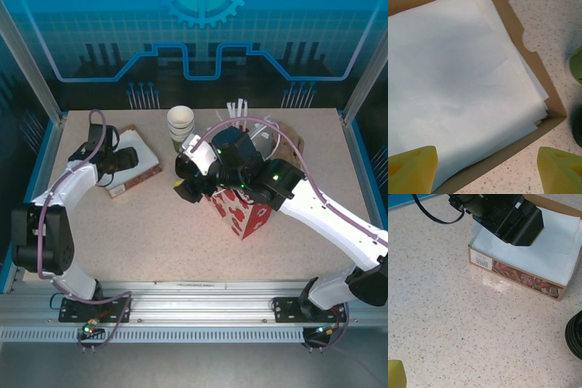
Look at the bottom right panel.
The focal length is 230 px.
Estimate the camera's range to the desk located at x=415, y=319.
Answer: 44.3cm.
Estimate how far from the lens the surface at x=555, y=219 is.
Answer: 53.4cm.
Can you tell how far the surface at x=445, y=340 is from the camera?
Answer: 42.3cm.
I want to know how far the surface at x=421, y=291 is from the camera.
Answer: 47.2cm.
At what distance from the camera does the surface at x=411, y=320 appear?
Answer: 44.1cm.
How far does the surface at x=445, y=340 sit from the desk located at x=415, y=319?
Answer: 7.1cm.
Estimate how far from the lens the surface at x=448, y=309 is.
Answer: 45.4cm.
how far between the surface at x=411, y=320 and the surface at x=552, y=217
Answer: 38.7cm.
